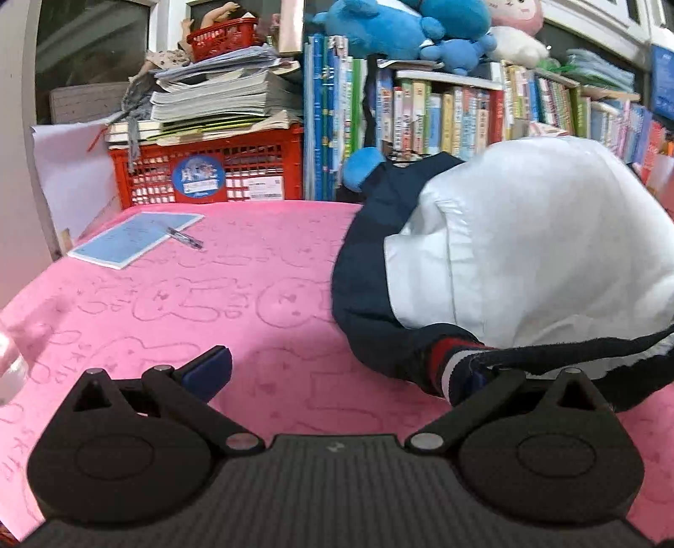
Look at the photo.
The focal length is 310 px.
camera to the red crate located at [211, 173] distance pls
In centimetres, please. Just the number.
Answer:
47.8
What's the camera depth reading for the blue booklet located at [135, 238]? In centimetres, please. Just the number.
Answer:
38.9
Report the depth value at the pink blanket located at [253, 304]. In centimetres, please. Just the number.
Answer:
26.6
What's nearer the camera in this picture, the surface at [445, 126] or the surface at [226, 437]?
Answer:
surface at [226, 437]
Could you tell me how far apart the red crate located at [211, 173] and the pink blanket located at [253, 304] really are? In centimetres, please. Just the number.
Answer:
32.0
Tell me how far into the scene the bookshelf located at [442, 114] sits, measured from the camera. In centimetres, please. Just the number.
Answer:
48.5
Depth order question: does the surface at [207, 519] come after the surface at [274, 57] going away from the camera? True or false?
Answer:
False.
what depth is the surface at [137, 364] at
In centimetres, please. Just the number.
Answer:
19.5
